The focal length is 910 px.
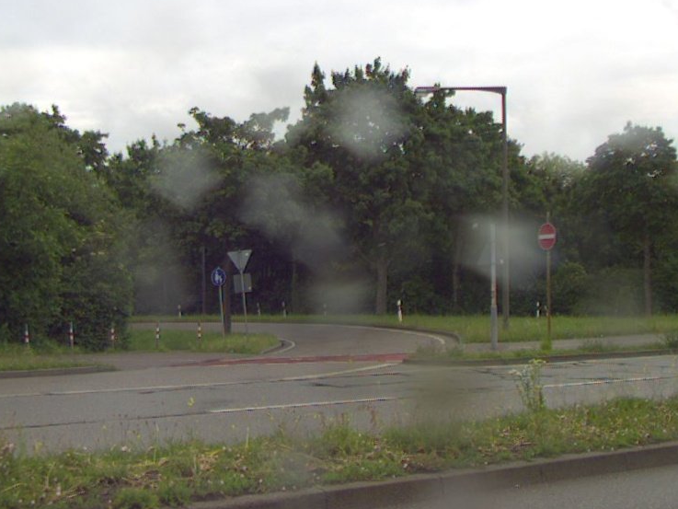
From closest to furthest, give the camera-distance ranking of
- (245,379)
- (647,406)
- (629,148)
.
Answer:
(647,406) → (245,379) → (629,148)

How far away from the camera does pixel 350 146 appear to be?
57.5m

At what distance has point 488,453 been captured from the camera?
6.87 m

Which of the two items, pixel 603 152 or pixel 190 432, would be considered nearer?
pixel 190 432

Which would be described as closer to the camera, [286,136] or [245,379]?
[245,379]

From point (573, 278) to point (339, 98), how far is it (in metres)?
21.1

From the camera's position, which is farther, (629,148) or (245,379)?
(629,148)

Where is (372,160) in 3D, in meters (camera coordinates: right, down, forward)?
(1.56, -4.75, 49.01)

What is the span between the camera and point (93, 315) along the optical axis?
3055cm

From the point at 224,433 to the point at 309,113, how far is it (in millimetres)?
43868

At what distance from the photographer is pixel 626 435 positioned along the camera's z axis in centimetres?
782

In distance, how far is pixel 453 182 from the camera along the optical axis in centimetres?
5150

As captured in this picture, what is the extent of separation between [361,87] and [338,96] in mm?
1375

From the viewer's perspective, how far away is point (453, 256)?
212 ft

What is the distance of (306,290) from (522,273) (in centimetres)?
1566

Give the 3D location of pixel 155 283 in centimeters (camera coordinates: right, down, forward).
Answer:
(-1570, 231, 7575)

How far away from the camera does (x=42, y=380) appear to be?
14.0 metres

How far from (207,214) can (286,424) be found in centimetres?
3152

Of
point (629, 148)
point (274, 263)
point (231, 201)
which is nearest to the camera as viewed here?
point (231, 201)

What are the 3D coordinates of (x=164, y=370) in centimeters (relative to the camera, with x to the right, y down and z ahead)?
(-321, 203, 1620)

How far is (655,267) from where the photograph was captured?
6155 centimetres

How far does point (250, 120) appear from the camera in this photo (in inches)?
1634

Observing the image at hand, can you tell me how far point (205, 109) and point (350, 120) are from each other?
1671cm
